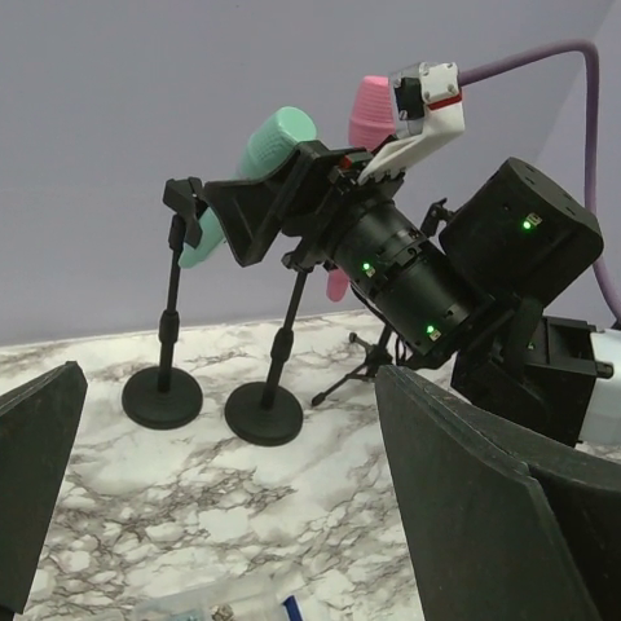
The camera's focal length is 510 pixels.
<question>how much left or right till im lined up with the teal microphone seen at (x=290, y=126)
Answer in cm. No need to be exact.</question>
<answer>3 cm to the right.</answer>
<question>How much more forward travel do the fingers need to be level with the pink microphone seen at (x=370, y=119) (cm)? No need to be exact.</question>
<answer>Approximately 35 cm.</answer>
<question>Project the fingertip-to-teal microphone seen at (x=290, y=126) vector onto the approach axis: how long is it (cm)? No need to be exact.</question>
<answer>Approximately 26 cm.</answer>
